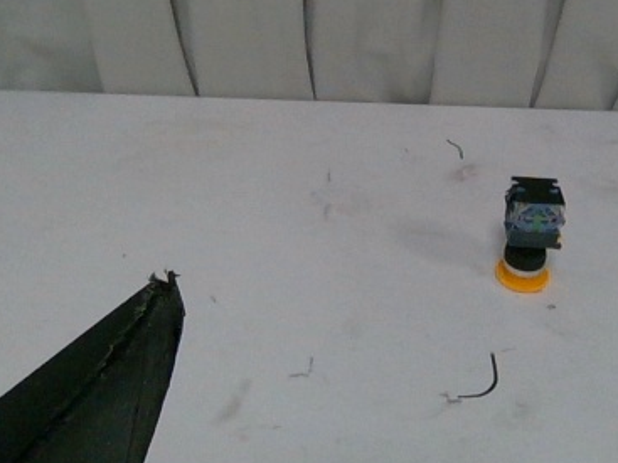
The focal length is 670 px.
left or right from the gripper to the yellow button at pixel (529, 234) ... right
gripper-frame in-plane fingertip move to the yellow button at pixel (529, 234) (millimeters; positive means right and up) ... (87, -205)
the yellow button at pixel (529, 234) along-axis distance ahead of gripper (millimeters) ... 278
